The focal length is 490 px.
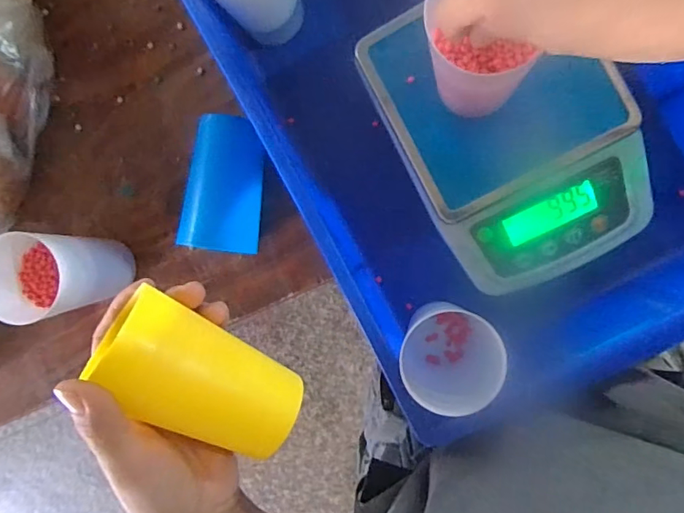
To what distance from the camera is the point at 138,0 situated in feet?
1.494

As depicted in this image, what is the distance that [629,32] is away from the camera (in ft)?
0.539

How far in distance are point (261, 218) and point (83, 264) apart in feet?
0.461

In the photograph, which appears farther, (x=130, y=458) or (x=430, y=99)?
(x=430, y=99)

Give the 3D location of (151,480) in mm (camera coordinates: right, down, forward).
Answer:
(-96, 113, 253)

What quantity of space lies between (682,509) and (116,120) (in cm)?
48.3

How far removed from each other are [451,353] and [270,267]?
0.557ft

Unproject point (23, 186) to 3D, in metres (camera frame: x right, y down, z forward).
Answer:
(-0.287, -0.064, 0.452)

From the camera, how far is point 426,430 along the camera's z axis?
0.305 m

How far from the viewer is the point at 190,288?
276mm

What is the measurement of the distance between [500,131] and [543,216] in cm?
7.0

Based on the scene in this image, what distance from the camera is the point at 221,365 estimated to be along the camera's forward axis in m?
0.266

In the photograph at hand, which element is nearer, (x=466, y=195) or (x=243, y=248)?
(x=466, y=195)

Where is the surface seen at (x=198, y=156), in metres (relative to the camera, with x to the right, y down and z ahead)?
(-0.112, -0.079, 0.387)

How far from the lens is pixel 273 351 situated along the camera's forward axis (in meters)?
1.424

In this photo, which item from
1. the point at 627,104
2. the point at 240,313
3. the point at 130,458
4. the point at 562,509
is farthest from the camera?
the point at 240,313

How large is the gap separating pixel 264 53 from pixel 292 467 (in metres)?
1.315

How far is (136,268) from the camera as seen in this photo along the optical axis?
0.450 metres

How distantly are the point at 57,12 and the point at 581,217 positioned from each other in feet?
1.610

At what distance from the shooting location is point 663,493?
0.185m

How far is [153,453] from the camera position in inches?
9.99

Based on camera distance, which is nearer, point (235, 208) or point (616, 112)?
point (616, 112)

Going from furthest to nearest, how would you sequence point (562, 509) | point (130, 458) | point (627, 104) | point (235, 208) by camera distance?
point (235, 208) > point (627, 104) > point (130, 458) > point (562, 509)
